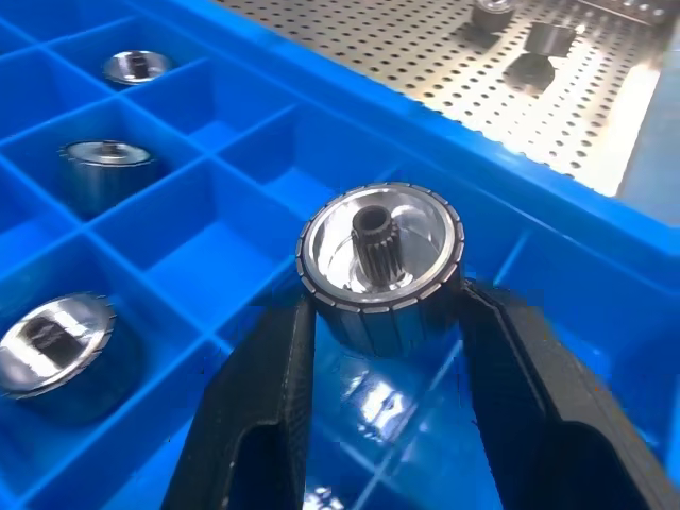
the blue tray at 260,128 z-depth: 17.4 cm
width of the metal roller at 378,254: 3.7 cm
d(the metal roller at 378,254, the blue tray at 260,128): 11.0 cm
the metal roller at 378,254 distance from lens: 8.9 cm
